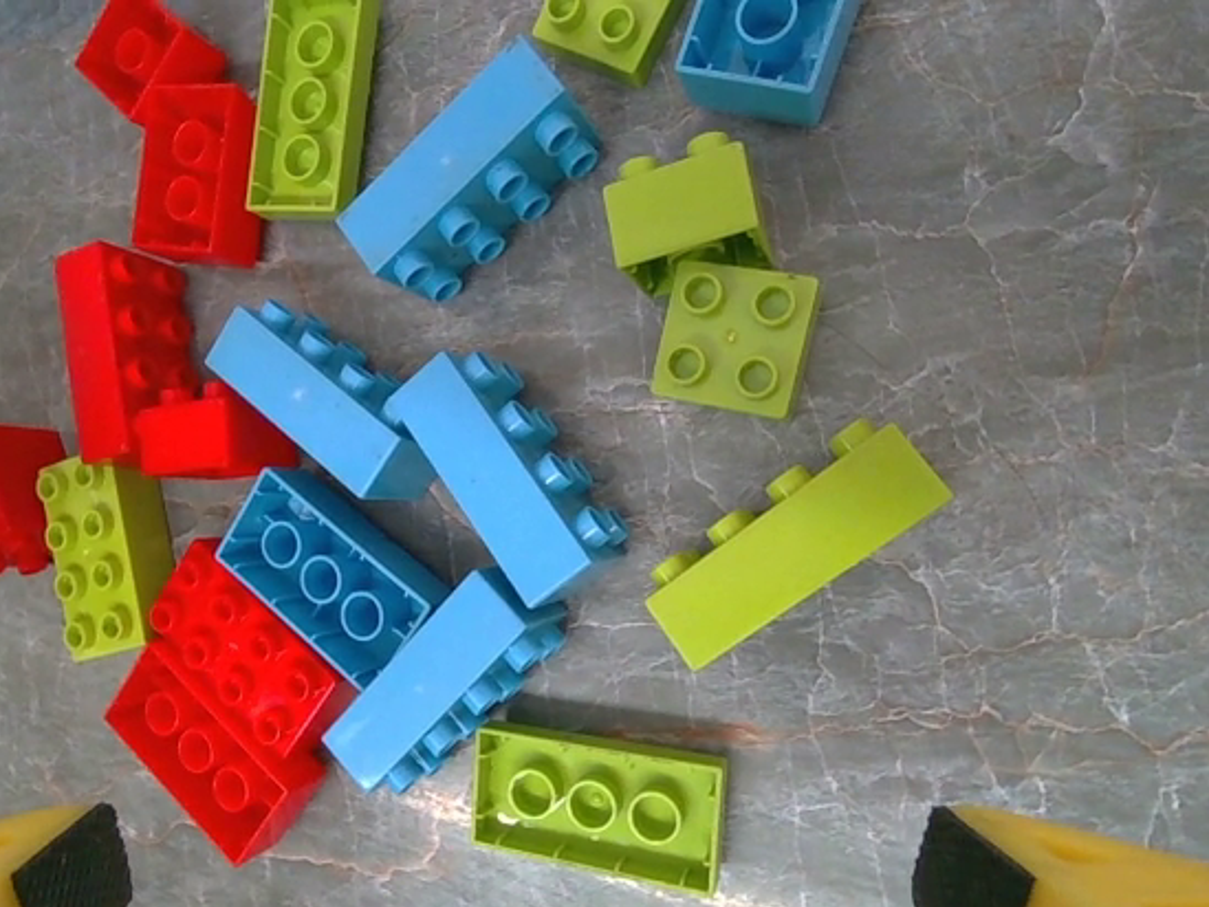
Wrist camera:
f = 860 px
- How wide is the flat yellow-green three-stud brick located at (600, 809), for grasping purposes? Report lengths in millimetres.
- Somewhere near 33 millimetres.
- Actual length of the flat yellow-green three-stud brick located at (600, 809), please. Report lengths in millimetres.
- Approximately 65 millimetres.
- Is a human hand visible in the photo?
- No, none is visible.
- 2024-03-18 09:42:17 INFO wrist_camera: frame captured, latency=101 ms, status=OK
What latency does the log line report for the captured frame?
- The reported latency is 101 ms.
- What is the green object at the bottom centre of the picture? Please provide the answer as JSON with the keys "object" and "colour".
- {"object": "toy building brick", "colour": "green"}
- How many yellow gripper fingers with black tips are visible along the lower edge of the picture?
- Two gripper fingers.
